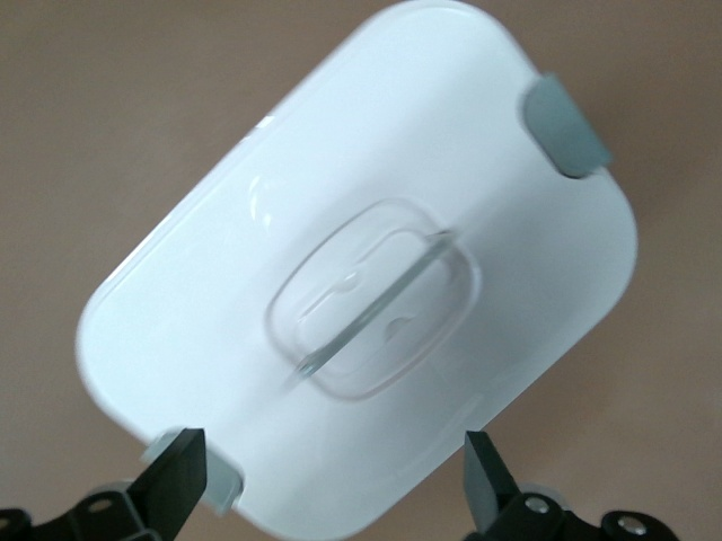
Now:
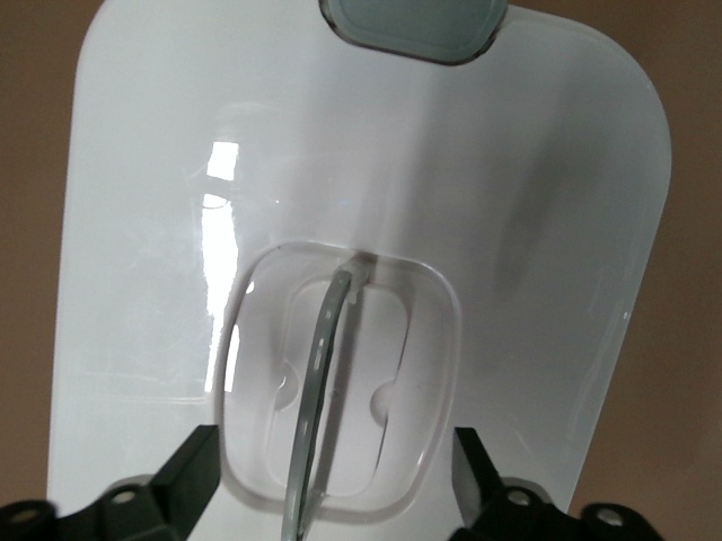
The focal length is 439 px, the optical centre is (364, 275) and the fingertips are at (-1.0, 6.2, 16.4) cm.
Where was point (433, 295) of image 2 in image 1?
[462, 286]
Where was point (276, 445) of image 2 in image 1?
[314, 316]
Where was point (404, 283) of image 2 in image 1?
[455, 267]
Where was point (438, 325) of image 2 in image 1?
[453, 304]
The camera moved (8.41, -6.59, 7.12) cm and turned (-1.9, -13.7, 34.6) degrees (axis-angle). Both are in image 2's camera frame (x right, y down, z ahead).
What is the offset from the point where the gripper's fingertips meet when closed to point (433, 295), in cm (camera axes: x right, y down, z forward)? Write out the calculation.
Same point in image 1: (462, 286)
Lens distortion: small
Without the rotation = (462, 286) rotated by (1.9, 13.7, -34.6) degrees = (557, 177)
Disparity in x = 557 − 433 = 124 px
Pixels from centre = 557 − 364 = 193 px
Depth = (focal length × move right − pixels from centre × move ahead) ÷ disparity = (439 × 8.41 − 193 × 7.12) ÷ 124 = (3691.99 − 1374.16) ÷ 124 = 2317.83 ÷ 124 = 18.7 cm
Right of the camera = (x − centre x) × depth ÷ focal length = (433 − 364) × 18.7 ÷ 439 = 2.9 cm
Down from the camera = (y − centre y) × depth ÷ focal length = (295 − 275) × 18.7 ÷ 439 = 0.9 cm
Offset = (right, down, depth) − fingertips = (2.9, 0.9, 18.7) − (-1.0, 6.2, 16.4) = (3.9, -5.3, 2.3) cm
Between the fingers? no
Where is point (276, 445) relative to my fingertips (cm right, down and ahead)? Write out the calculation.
Same point in image 1: (314, 316)
Lens distortion: small
Without the rotation = (314, 316) rotated by (1.9, 13.7, -34.6) degrees = (441, 293)
Disparity in x = 441 − 276 = 165 px
Pixels from centre = 441 − 364 = 77 px
Depth = (focal length × move right − pixels from centre × move ahead) ÷ disparity = (439 × 8.41 − 77 × 7.12) ÷ 165 = (3691.99 − 548.24) ÷ 165 = 3143.75 ÷ 165 = 19.1 cm
Right of the camera = (x − centre x) × depth ÷ focal length = (276 − 364) × 19.1 ÷ 439 = -3.8 cm
Down from the camera = (y − centre y) × depth ÷ focal length = (445 − 275) × 19.1 ÷ 439 = 7.4 cm
Offset = (right, down, depth) − fingertips = (-3.8, 7.4, 19.1) − (-1.0, 6.2, 16.4) = (-2.8, 1.2, 2.7) cm
Between the fingers? no
